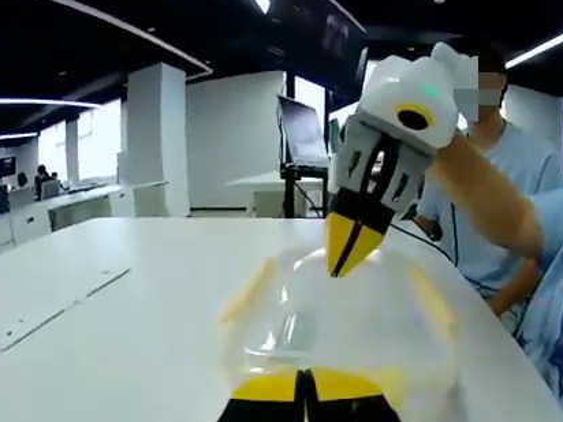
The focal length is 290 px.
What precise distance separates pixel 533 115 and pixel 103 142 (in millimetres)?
8364

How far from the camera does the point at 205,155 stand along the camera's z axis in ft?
16.51

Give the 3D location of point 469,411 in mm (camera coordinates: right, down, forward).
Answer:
(138, 147, 140)

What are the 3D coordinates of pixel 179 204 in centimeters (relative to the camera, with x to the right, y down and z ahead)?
(-165.7, -12.9, 449.6)

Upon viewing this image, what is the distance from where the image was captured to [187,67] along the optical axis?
4355 mm

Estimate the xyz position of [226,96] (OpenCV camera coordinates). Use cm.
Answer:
(-100.4, -205.8, 481.8)

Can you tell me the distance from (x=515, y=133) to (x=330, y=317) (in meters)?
0.73

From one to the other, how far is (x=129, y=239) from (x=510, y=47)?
4.86 meters

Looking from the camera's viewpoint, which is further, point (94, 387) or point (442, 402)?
point (94, 387)

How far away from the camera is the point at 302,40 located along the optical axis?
835mm

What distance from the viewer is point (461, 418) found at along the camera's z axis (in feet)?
0.45

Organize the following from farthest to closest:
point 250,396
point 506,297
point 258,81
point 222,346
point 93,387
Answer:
point 258,81 → point 506,297 → point 222,346 → point 93,387 → point 250,396

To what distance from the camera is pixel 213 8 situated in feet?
9.04

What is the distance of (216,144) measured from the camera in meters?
4.97

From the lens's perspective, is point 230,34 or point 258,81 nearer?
point 230,34

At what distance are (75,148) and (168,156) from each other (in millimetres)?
3316

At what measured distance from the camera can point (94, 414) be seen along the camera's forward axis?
0.15m

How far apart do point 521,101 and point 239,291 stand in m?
5.66

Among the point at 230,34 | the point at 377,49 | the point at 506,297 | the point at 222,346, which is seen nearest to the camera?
the point at 222,346

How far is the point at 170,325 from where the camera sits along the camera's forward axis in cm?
29.1

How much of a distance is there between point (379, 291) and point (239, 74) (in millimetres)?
5164

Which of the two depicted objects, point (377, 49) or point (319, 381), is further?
point (377, 49)

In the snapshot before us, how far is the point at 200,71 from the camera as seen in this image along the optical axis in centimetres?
462.9
